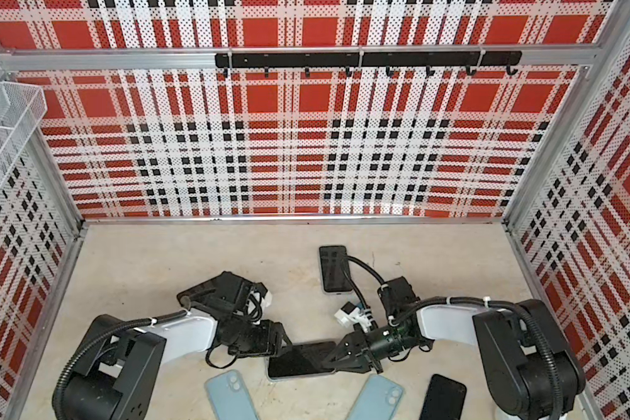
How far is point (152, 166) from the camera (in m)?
1.16
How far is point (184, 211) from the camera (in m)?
1.27
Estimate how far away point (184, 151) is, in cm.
112.0
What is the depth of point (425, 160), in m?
1.16
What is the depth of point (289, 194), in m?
1.25
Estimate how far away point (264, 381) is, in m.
0.94
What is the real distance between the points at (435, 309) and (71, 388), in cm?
52.5
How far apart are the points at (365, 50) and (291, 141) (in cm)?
27.2
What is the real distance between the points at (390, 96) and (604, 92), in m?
0.42
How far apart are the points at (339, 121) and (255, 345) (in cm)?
55.1
